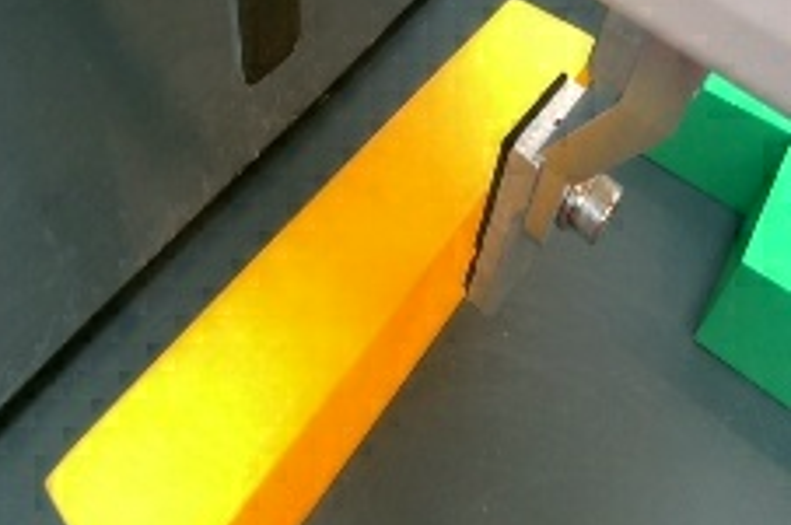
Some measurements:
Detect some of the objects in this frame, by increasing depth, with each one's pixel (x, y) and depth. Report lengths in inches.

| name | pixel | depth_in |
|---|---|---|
| green block | [747, 323] | 6.3 |
| green block | [729, 141] | 7.6 |

